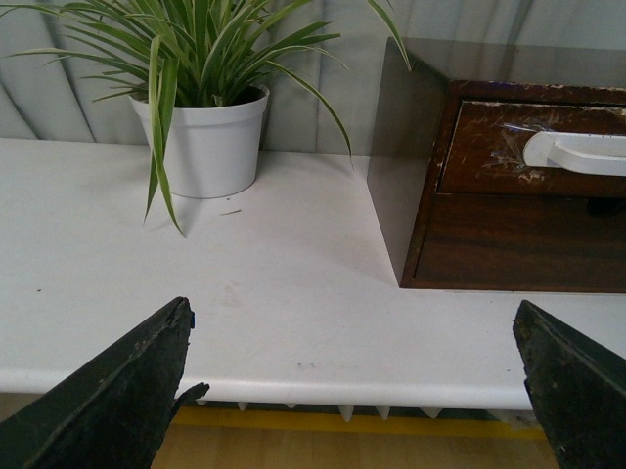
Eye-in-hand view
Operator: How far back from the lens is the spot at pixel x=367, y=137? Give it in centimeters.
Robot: 66.7 cm
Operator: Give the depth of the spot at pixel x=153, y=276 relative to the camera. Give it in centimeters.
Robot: 40.4 cm
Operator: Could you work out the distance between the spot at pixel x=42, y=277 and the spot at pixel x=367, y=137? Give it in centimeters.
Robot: 50.6 cm
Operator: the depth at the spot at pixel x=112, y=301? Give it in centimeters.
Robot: 37.2 cm
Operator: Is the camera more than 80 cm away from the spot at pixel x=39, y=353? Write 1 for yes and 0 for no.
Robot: 0
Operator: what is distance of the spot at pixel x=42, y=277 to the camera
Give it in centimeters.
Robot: 39.4 cm
